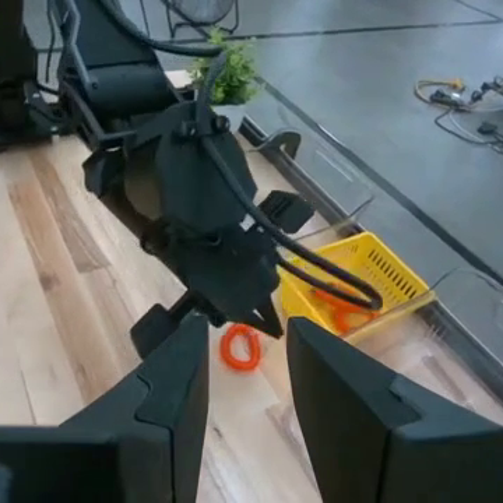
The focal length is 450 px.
**Question:** Please report the distance between the fingertips and the orange keychain at (242,365).
**Answer:** approximately 37.2 centimetres

